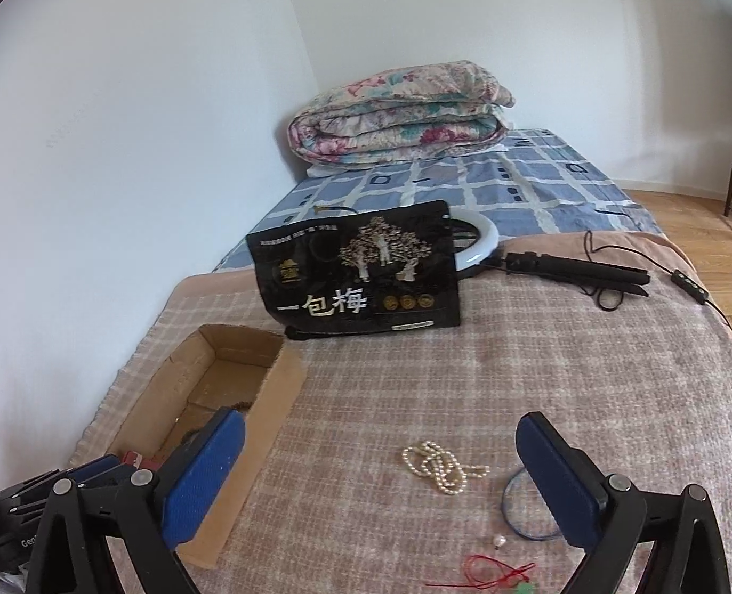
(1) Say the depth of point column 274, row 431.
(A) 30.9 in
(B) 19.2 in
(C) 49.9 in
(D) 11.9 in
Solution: (D) 11.9 in
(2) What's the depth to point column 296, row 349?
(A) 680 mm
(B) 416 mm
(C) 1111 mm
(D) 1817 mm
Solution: (B) 416 mm
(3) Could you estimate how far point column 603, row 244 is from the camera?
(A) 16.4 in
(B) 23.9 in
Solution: (A) 16.4 in
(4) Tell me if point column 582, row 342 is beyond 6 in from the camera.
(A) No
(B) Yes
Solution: (B) Yes
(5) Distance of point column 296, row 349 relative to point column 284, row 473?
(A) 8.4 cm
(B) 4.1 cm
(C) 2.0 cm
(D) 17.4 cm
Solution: (D) 17.4 cm
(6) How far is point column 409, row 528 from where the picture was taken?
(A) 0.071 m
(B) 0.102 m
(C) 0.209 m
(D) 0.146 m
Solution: (C) 0.209 m
